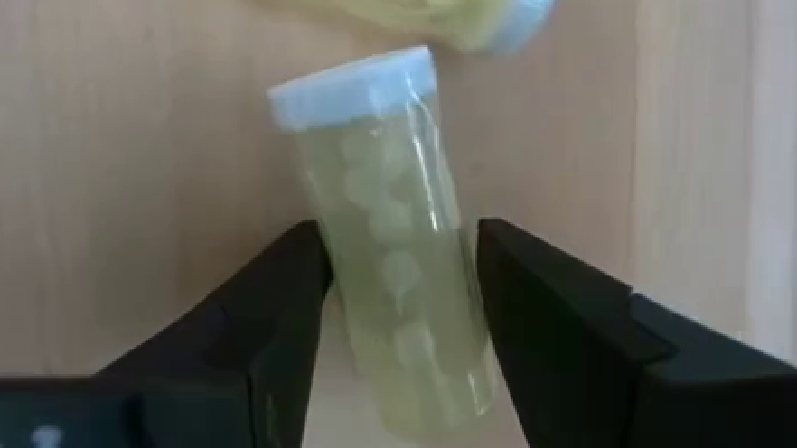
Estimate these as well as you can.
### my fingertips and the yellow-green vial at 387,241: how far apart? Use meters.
The yellow-green vial at 387,241 is located 0.017 meters from the end effector's fingertips.

